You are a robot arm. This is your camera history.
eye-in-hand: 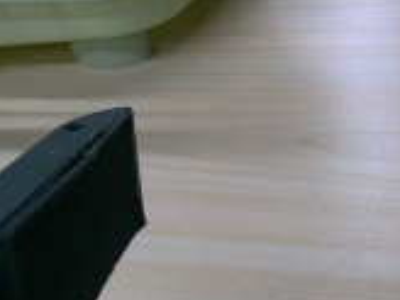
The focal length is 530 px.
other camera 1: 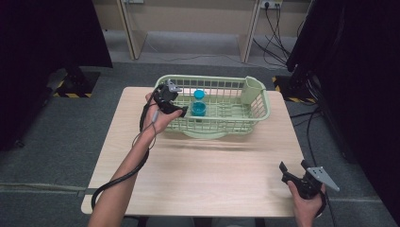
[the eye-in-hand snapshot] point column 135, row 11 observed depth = 10.7 inches
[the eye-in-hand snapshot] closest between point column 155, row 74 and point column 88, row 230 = Point column 88, row 230
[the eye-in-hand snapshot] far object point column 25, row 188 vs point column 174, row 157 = Point column 174, row 157
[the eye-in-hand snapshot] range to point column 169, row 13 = 11.1 inches
